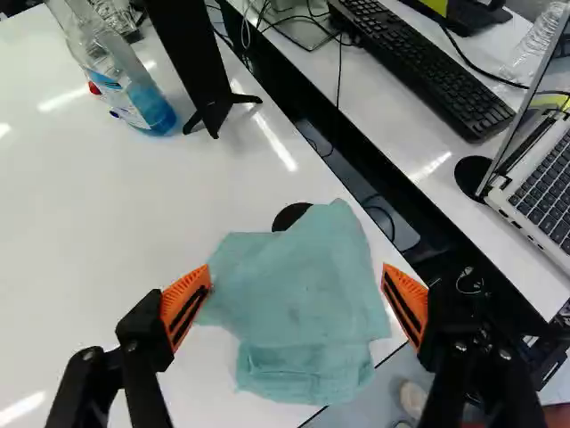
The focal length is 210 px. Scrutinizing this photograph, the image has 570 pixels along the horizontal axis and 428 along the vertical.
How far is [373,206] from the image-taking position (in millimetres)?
346

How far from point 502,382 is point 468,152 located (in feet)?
1.221

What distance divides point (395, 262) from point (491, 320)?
0.809 m

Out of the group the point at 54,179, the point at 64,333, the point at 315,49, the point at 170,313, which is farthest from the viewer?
the point at 315,49

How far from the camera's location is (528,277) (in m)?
0.269

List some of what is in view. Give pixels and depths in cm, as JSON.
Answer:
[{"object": "keyboard", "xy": [428, 67], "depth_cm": 38.4}, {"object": "monitor", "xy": [191, 53], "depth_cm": 22.6}, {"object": "spray bottle", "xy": [147, 103], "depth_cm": 31.9}, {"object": "green towel", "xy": [298, 304], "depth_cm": 23.4}, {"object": "table", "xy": [80, 223], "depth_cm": 30.9}]

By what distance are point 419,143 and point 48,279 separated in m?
0.585

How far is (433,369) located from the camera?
0.354 ft

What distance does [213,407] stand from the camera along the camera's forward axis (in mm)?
227

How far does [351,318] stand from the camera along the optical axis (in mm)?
222

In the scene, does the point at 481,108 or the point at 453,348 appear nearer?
the point at 453,348

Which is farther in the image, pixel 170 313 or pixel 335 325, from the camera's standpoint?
pixel 335 325

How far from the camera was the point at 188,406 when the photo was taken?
0.227 meters

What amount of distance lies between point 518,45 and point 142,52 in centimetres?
75.2

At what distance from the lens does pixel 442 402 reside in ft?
0.265

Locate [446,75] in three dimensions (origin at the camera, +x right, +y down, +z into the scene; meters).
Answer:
(0.280, -0.268, 0.380)

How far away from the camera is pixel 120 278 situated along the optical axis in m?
0.280

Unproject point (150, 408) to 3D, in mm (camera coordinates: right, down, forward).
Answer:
(-55, 72, 80)
